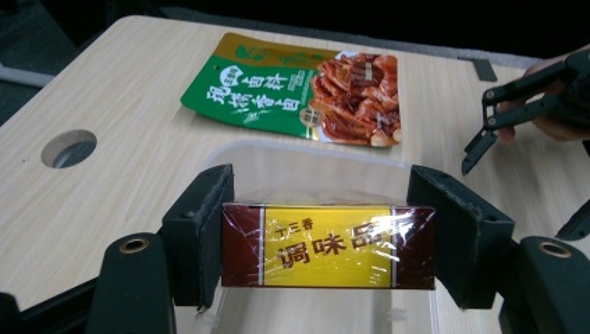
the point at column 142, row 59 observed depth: 15.2 inches
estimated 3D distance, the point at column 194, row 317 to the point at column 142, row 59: 13.0 inches
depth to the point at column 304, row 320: 8.3 inches
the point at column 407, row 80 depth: 14.7 inches
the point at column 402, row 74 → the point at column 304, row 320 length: 12.2 inches
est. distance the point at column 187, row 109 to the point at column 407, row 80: 10.4 inches
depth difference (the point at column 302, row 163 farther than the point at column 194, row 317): 3.1 inches
